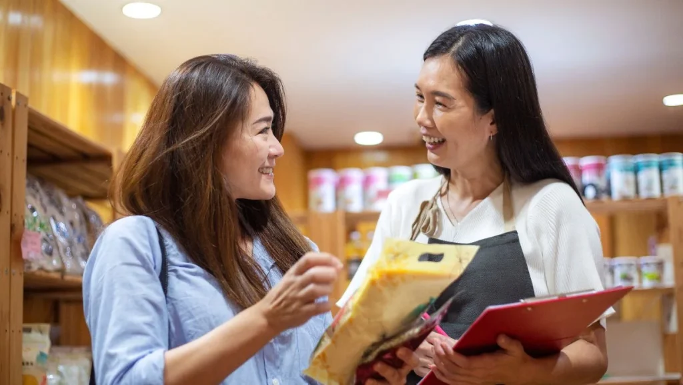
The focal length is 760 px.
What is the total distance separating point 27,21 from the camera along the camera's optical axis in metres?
2.84

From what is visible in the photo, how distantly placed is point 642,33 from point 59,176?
9.33ft

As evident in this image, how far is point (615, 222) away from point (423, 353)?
460 cm

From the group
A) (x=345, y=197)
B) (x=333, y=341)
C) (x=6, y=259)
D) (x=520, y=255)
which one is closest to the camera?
(x=333, y=341)

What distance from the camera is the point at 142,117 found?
4188 millimetres

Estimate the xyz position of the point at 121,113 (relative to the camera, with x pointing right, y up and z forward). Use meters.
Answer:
(-1.11, 0.40, 3.85)

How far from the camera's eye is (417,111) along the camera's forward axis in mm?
1778

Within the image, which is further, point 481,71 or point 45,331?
point 45,331

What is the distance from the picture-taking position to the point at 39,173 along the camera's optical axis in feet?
9.05

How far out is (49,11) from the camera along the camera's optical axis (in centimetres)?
305

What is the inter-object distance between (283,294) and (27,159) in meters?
1.96

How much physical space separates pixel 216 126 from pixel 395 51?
106 inches

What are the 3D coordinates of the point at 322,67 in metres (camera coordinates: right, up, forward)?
(-0.10, 0.69, 4.20)

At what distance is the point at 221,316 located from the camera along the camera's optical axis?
4.19ft

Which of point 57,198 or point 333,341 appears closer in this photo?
point 333,341

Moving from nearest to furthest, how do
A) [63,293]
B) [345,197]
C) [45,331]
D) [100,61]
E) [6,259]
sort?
1. [6,259]
2. [45,331]
3. [63,293]
4. [100,61]
5. [345,197]

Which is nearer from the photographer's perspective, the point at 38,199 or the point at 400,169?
the point at 38,199

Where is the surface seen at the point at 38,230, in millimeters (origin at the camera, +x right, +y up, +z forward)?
(-933, -117, 2350)

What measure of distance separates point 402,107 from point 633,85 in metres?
1.43

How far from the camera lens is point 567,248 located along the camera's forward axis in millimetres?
1605

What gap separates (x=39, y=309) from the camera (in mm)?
3055

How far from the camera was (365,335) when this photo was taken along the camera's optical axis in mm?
1144

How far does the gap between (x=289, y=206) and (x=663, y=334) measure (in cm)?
257
